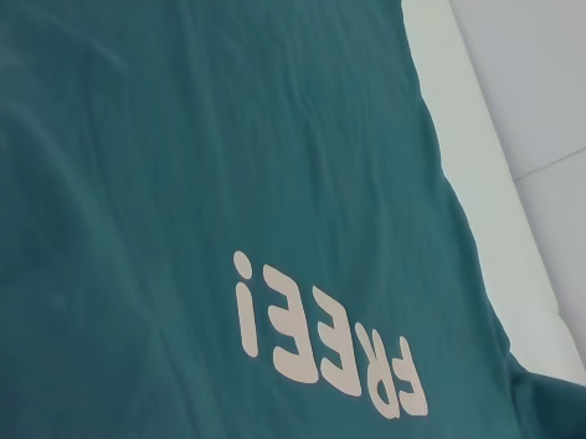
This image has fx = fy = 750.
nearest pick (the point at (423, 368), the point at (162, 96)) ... the point at (162, 96)
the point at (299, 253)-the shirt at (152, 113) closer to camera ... the shirt at (152, 113)
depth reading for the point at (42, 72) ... 259 millimeters
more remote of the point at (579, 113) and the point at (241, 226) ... the point at (579, 113)
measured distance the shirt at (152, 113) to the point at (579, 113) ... 780 millimeters
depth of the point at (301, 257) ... 381 millimeters
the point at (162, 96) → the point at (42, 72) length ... 80 millimeters
